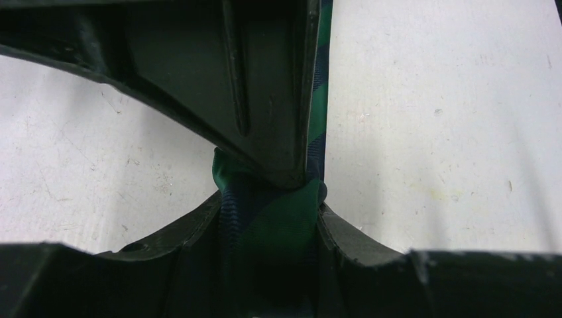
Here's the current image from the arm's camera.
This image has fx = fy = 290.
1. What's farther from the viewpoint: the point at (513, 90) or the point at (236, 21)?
the point at (513, 90)
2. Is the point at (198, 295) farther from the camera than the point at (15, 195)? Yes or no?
no
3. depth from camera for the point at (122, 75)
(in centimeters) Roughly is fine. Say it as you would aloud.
eight centimetres
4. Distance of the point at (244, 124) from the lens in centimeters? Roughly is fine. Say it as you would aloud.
nine centimetres
